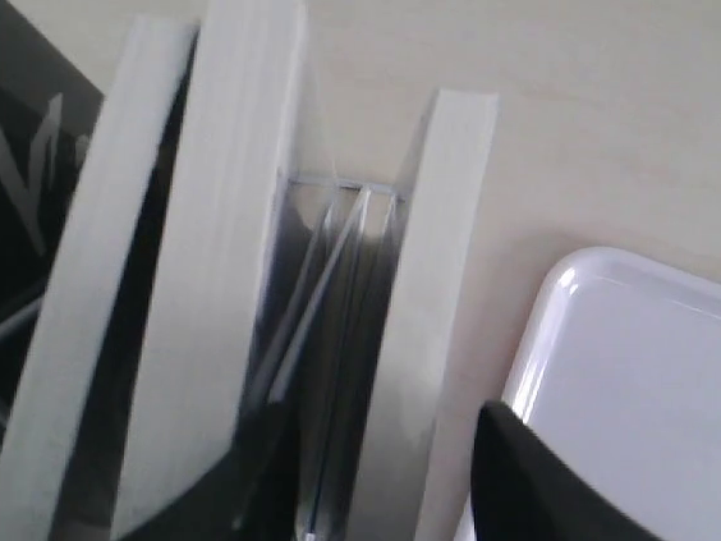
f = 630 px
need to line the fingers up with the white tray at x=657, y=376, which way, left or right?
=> Right.
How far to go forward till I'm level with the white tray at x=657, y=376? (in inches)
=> 6.7 in.
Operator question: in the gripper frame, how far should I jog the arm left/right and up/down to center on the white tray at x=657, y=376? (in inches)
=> Right by 5.2 in and down by 3.1 in.
